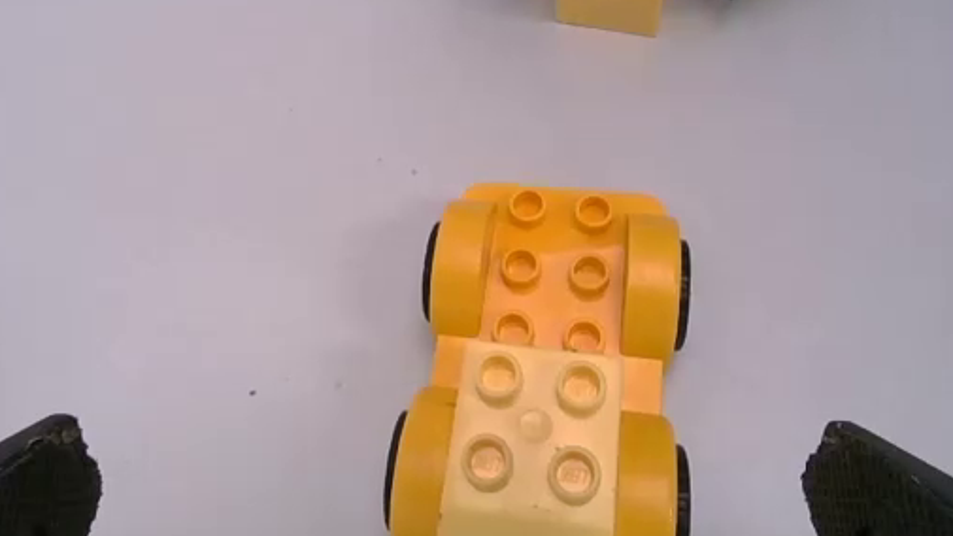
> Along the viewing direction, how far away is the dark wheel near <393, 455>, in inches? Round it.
6 in
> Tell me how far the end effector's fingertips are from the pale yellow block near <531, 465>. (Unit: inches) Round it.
2 in
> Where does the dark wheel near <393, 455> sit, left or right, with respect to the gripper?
left
